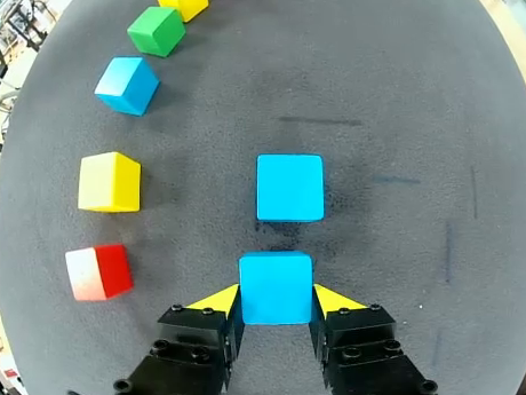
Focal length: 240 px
the blue cube at pixel (x=276, y=279) width (real): 2.8cm
nearer to lens (the blue cube at pixel (x=276, y=279) / the green cube at pixel (x=157, y=31)): The blue cube
the yellow cube at pixel (x=109, y=174) ↔ the green cube at pixel (x=157, y=31) distance: 10.7cm
